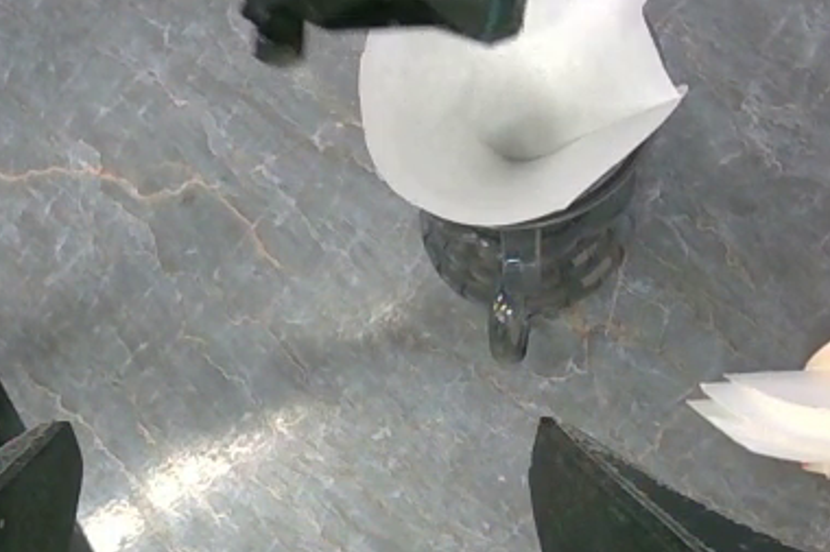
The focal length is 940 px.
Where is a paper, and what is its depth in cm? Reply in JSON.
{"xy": [507, 121], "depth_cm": 40.3}
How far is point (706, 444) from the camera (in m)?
0.47
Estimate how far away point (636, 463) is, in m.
0.48
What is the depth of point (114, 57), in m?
0.59
